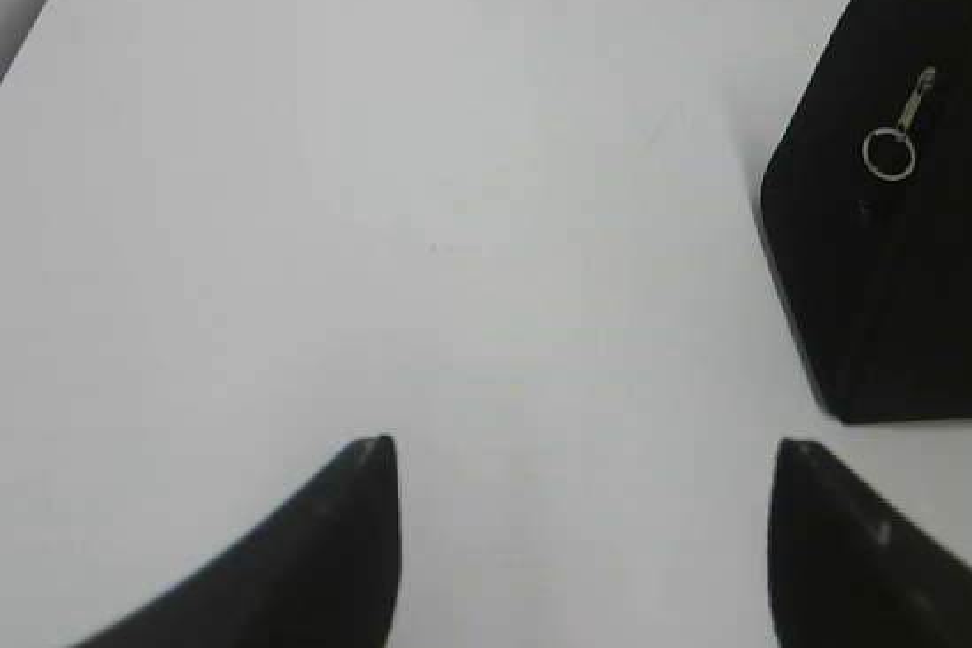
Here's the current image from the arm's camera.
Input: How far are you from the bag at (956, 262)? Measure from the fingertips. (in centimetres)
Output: Distance from the fingertips to the bag at (956, 262): 26.8 cm.
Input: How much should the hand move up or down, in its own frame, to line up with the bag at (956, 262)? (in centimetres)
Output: The gripper should go 4.7 cm down.
